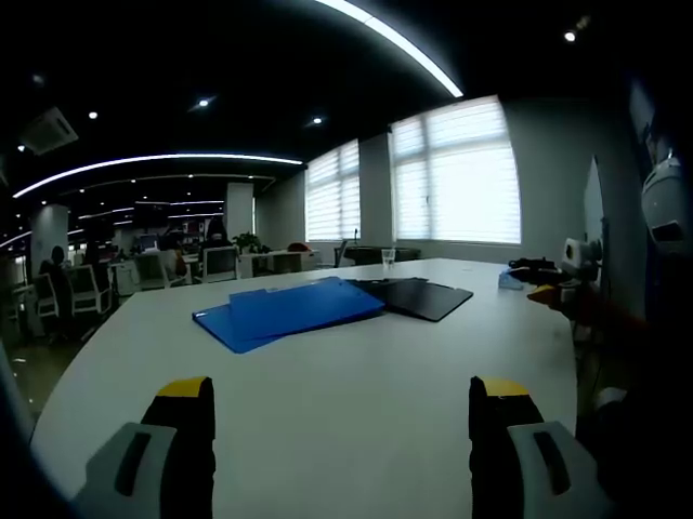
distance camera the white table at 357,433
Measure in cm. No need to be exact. 18 centimetres
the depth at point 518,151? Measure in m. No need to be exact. 1.64 metres
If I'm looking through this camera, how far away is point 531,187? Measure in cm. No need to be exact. 163 centimetres
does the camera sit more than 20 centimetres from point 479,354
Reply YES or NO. YES
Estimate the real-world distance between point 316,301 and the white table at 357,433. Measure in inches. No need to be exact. 15 inches
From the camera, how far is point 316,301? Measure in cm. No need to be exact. 55 centimetres
